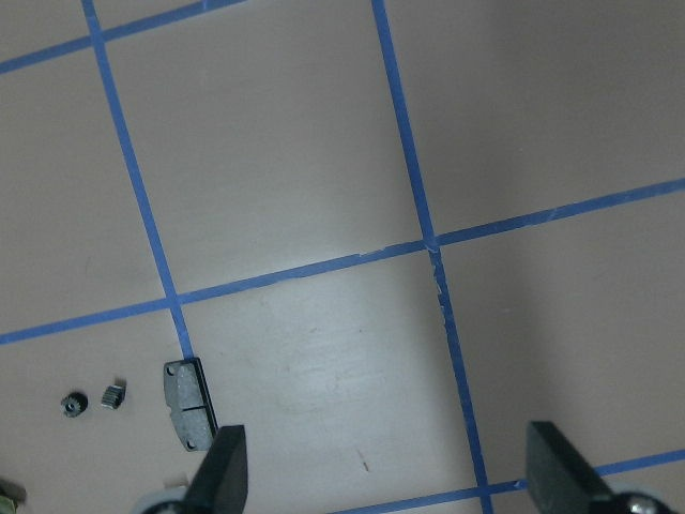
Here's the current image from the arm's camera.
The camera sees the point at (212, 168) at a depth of 436 mm.
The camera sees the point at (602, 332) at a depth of 433 mm.
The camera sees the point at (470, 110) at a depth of 414 mm.
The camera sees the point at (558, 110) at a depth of 409 mm.
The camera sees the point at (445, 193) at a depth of 425 mm.
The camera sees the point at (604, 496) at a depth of 109 mm.
